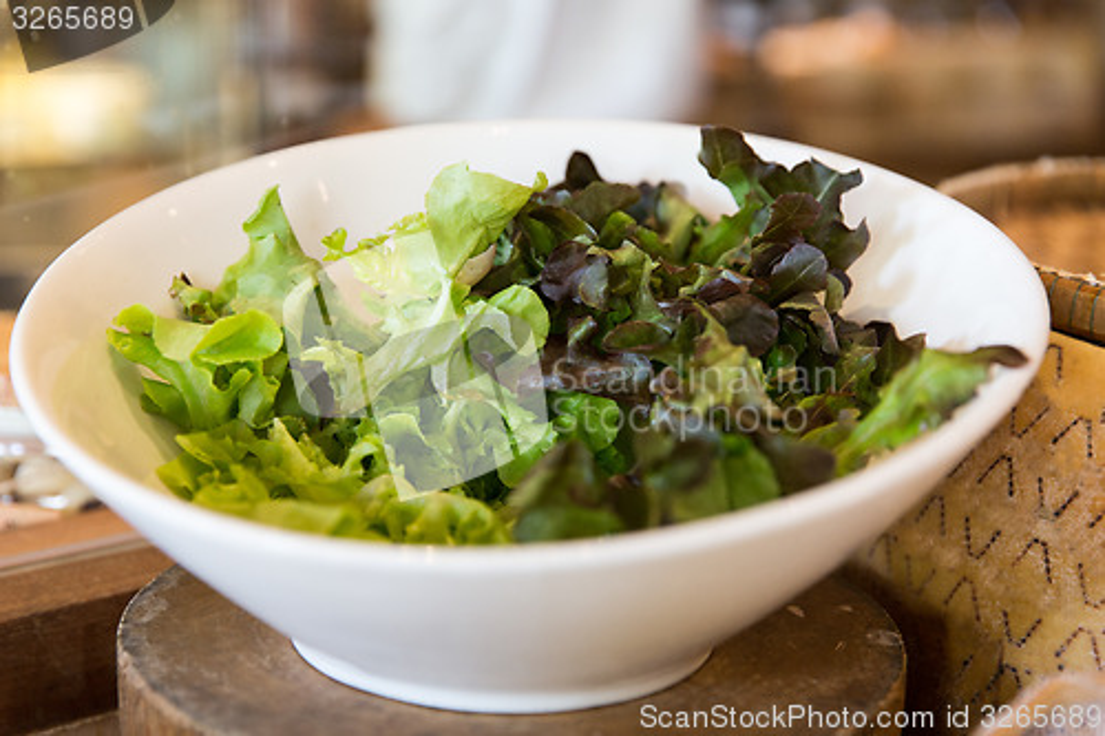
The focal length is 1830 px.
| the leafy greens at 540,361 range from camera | 0.605 meters. |
